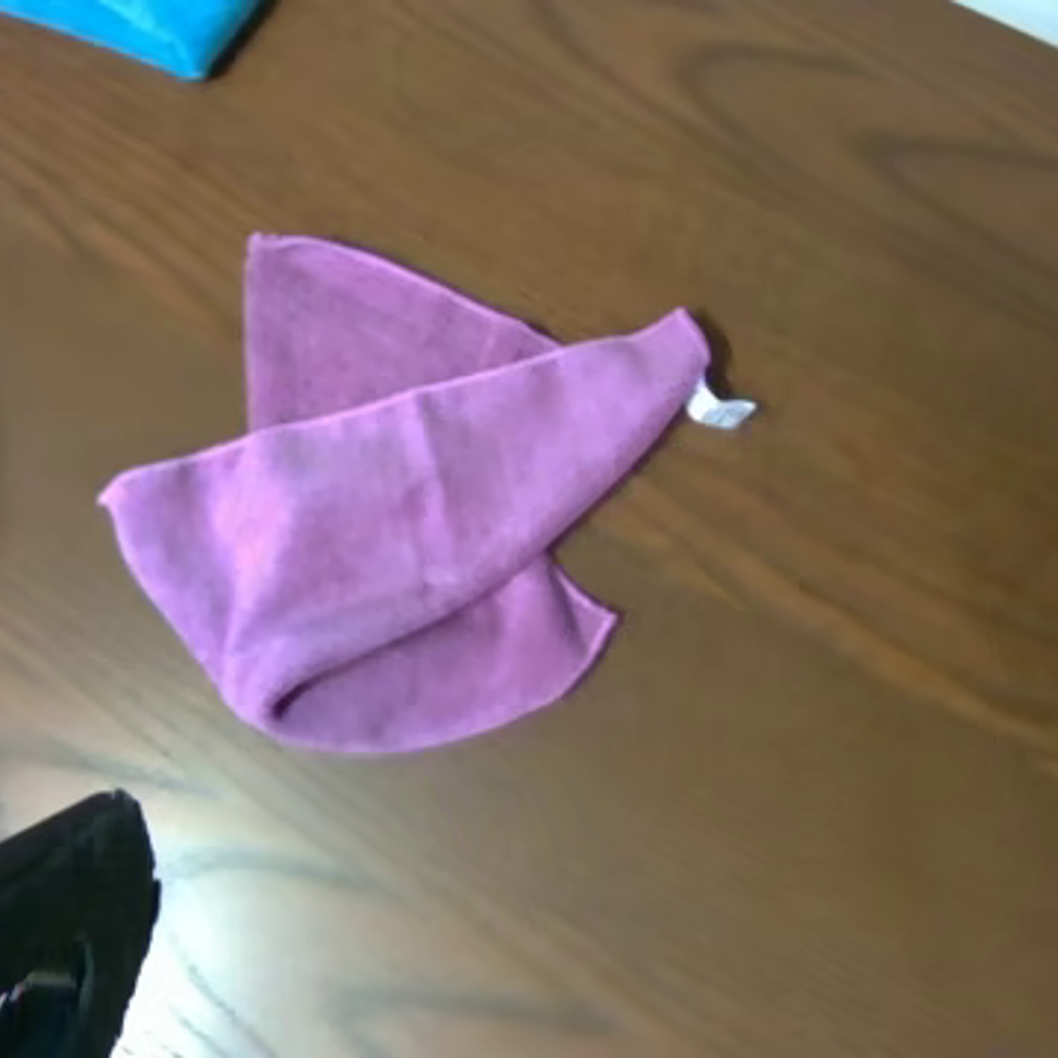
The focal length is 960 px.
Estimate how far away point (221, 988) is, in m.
0.390
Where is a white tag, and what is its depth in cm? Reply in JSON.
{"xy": [718, 412], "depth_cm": 44.6}
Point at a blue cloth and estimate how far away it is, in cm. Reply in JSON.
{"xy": [163, 42], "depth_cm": 47.8}
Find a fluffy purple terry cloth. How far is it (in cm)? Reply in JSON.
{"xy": [333, 545], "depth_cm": 42.6}
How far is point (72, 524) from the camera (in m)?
0.439
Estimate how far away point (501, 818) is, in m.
0.407
